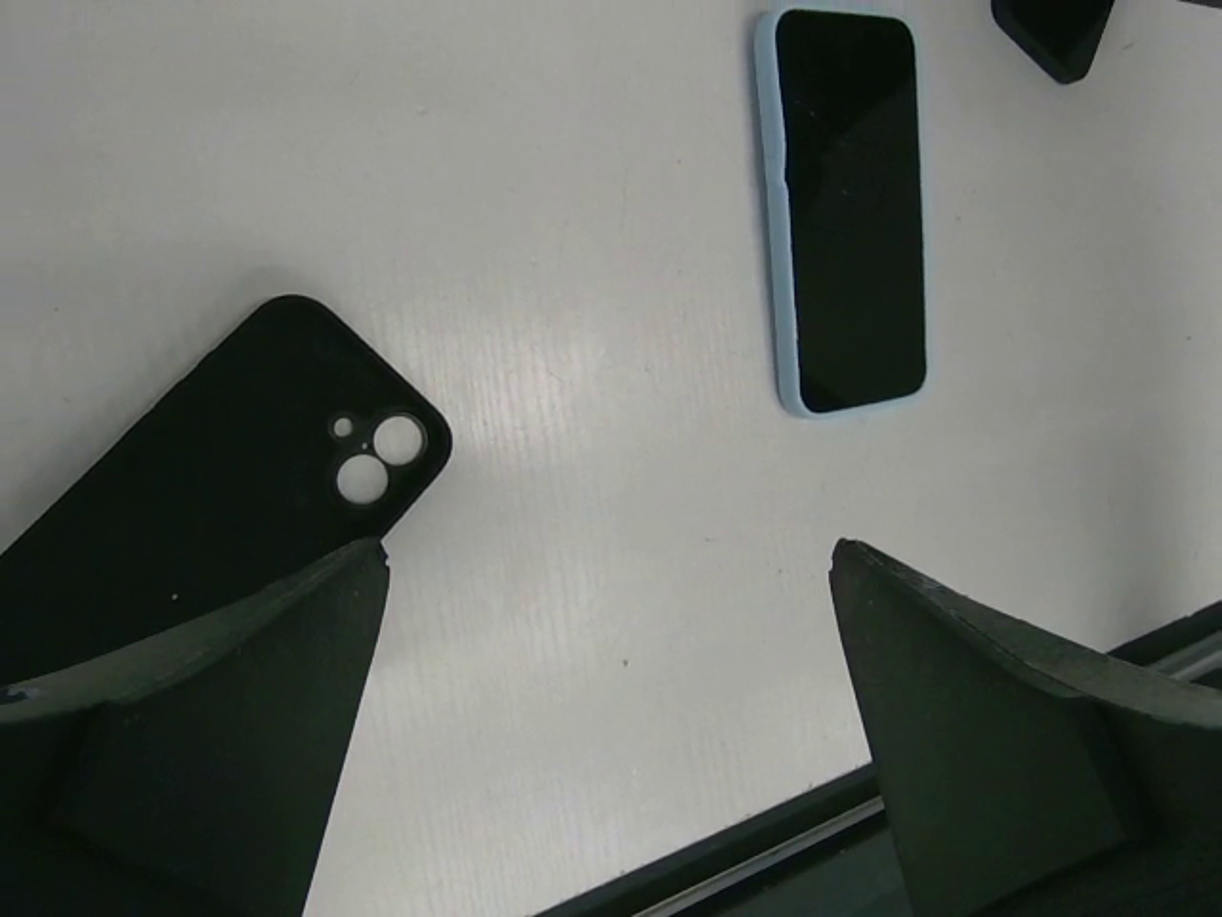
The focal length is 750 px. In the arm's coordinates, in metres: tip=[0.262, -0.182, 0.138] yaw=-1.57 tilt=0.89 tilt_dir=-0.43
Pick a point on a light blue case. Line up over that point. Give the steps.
Light blue case: at (766, 33)
Spot straight below the gripper: (446, 486)
Offset right in the picture ≈ 0.126 m
Offset up in the picture ≈ 0.171 m
Picture right, in the arm's axes = (cos(yaw), sin(yaw)) = (cos(-1.57), sin(-1.57)) = (0.001, -1.000)
Picture up, in the arm's axes = (-sin(yaw), cos(yaw)) = (1.000, 0.001)
Move = offset right × picture right + offset up × picture up = 0.126 × (0.001, -1.000) + 0.171 × (1.000, 0.001) = (0.171, -0.126) m
Target = tip + move = (0.262, -0.182) + (0.171, -0.126) = (0.433, -0.308) m
Distance to move = √(0.171² + (-0.126)²) = 0.212 m
Lined up to begin with (within 0.02 m)? 0.212 ≥ 0.02, so no
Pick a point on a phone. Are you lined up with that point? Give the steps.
Phone: at (833, 71)
Spot straight below the gripper: (446, 486)
Offset right in the picture ≈ 0.158 m
Offset up in the picture ≈ 0.161 m
Picture right, in the arm's axes = (cos(yaw), sin(yaw)) = (cos(-1.57), sin(-1.57)) = (0.001, -1.000)
Picture up, in the arm's axes = (-sin(yaw), cos(yaw)) = (1.000, 0.001)
Move = offset right × picture right + offset up × picture up = 0.158 × (0.001, -1.000) + 0.161 × (1.000, 0.001) = (0.161, -0.158) m
Target = tip + move = (0.262, -0.182) + (0.161, -0.158) = (0.423, -0.340) m
Distance to move = √(0.161² + (-0.158)²) = 0.226 m
Lined up (within 0.02 m)? 0.226 ≥ 0.02, so no
